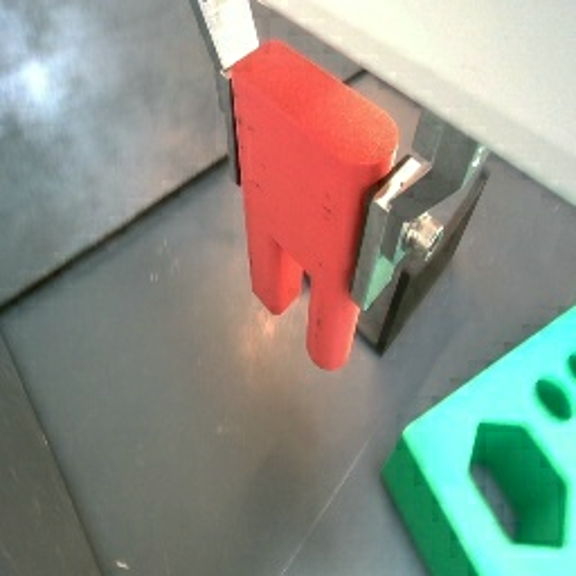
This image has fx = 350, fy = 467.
Between the spot at pixel (392,376) and the spot at pixel (313,527), the one lying at greater depth is the spot at pixel (392,376).
The camera is separated from the spot at pixel (291,102) by 5 in.
The distance separating the spot at pixel (111,388) and the spot at pixel (358,511) is roughly 7 in.
Between the spot at pixel (534,223) and the spot at pixel (358,511), the one more in the foreground is the spot at pixel (358,511).
A straight line from the spot at pixel (392,376) to the spot at pixel (534,223) would be 9 in long.
Straight-line distance, the spot at pixel (367,111) to the spot at pixel (313,527): 7 in.
